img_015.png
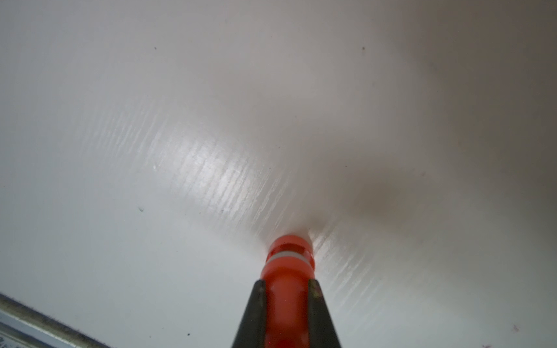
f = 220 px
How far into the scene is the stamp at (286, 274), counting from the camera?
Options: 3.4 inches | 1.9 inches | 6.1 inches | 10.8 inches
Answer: 3.4 inches
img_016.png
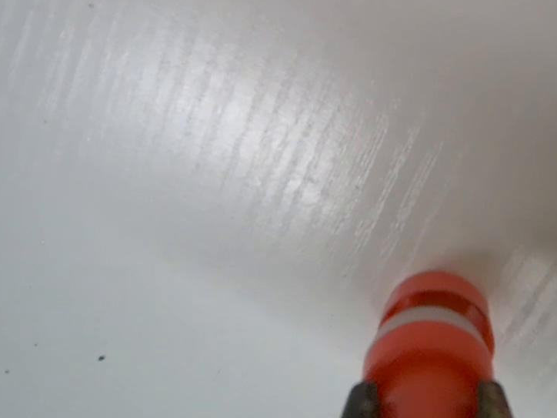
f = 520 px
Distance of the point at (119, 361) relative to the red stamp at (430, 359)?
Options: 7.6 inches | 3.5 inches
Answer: 3.5 inches
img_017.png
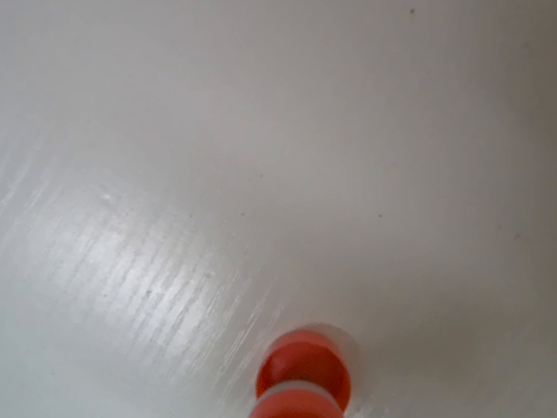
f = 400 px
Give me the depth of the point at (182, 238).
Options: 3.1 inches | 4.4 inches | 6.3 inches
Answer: 4.4 inches
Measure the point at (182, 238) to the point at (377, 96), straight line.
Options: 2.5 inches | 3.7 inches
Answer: 2.5 inches
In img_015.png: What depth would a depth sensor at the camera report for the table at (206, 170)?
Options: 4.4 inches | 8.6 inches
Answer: 4.4 inches
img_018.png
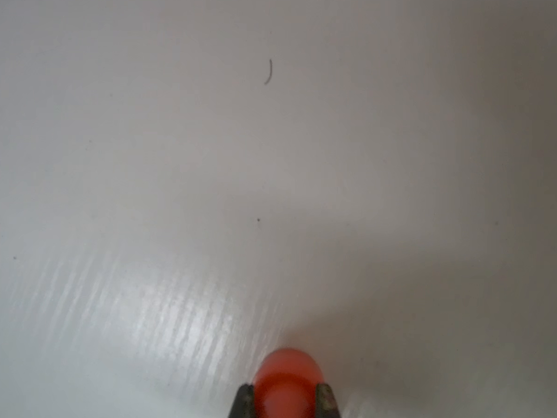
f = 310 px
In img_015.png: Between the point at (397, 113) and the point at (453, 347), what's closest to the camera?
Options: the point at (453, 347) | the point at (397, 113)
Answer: the point at (397, 113)
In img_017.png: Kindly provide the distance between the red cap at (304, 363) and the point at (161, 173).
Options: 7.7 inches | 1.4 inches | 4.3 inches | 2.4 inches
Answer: 2.4 inches
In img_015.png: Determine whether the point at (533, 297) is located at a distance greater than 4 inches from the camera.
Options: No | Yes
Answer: Yes
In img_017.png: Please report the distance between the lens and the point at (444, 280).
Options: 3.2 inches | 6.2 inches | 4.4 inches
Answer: 4.4 inches
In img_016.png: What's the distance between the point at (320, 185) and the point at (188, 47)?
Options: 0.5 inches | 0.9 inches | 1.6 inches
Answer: 1.6 inches
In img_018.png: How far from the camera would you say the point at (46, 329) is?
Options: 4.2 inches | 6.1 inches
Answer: 4.2 inches
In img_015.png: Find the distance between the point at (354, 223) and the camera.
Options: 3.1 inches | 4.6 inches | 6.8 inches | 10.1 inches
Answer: 4.6 inches
